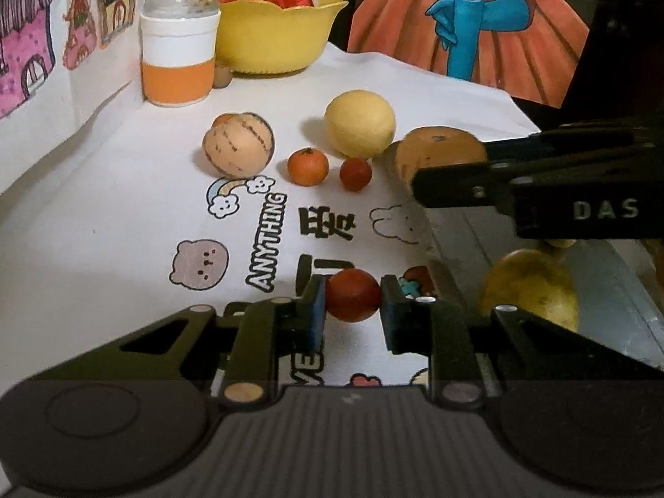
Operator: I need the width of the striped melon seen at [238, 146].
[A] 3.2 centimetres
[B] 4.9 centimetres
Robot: [B]
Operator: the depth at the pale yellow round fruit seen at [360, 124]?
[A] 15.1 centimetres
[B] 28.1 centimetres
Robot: [B]
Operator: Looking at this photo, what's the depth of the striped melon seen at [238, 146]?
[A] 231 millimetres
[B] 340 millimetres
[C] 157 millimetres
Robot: [A]
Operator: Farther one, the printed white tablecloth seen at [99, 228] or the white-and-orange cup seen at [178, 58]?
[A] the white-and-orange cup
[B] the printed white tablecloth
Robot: [A]
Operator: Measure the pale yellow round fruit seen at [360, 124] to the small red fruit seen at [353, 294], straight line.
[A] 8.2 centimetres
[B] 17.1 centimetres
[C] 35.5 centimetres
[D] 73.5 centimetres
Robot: [B]
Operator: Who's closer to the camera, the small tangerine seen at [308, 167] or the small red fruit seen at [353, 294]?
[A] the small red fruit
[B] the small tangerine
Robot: [A]
